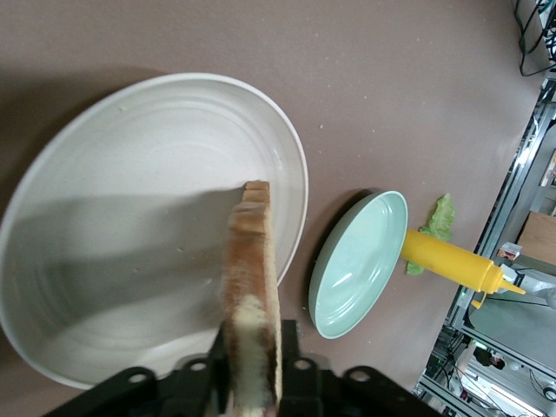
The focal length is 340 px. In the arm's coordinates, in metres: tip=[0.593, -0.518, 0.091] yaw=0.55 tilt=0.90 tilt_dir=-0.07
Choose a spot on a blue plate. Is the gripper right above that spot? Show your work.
Blue plate: at (360, 254)
Where the gripper would land: (167, 261)
Gap right in the picture ≈ 0.259 m
Gap up in the picture ≈ -0.152 m, after correcting for the viewing angle (in raw pixels, the point is above the landing spot)
Picture right, in the arm's axes = (cos(yaw), sin(yaw)) = (cos(0.55), sin(0.55)) = (0.853, 0.523)
Picture up, in the arm's axes = (-sin(yaw), cos(yaw)) = (-0.523, 0.853)
Move = gap right × picture right + gap up × picture up = 0.259 × (0.853, 0.523) + (-0.152) × (-0.523, 0.853) = (0.300, 0.006) m
New position = tip + move = (0.593, -0.518) + (0.300, 0.006) = (0.893, -0.512) m
Distance to move = √(0.300² + 0.006²) = 0.300 m
Lined up (within 0.02 m)? 0.300 ≥ 0.02, so no
